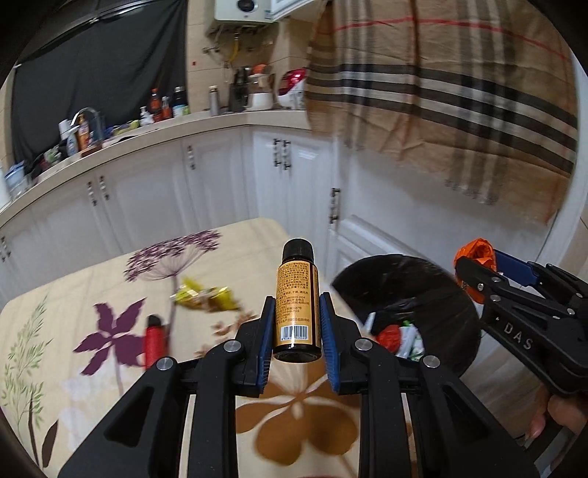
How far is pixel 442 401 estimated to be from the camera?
4.4cm

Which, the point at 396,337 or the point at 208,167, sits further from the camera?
the point at 208,167

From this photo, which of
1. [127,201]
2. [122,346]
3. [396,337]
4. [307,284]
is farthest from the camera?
[127,201]

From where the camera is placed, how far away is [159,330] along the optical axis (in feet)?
0.601

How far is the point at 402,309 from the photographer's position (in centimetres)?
42.0

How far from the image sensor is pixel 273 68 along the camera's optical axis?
44.34 inches

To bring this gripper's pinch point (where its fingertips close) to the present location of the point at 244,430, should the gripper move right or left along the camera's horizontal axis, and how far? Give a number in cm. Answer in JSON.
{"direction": "left", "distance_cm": 4.0}

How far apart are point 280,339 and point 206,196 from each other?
1.076 meters

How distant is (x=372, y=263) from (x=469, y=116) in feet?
1.060

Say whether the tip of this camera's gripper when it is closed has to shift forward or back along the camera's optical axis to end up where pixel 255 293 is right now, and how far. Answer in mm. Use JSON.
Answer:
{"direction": "forward", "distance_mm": 117}

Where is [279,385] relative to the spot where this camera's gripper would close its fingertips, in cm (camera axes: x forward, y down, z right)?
(3.0, 8.0, -1.5)

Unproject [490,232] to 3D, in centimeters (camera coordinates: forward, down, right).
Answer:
(31.2, -2.6, 36.8)

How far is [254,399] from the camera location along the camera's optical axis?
0.150 meters

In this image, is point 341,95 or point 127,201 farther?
point 127,201

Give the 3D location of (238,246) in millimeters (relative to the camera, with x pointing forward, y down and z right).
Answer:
(321, -1, -86)

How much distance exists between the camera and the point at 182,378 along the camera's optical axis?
0.063 metres

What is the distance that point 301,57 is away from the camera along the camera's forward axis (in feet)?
3.353

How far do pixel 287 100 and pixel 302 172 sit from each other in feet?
1.407

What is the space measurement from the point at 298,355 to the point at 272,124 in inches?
33.88

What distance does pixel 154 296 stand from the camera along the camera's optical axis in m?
0.239

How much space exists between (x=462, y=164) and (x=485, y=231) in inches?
5.64

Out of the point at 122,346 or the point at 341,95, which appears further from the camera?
the point at 341,95

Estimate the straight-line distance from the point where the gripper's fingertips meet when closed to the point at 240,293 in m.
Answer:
0.134

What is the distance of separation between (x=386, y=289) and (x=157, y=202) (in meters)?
0.997

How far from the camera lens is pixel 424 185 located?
0.412 metres

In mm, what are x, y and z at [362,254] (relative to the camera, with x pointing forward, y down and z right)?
(659, 25, 196)

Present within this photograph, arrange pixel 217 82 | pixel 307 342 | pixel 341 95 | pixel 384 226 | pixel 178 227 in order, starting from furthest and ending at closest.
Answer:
pixel 217 82, pixel 178 227, pixel 384 226, pixel 341 95, pixel 307 342
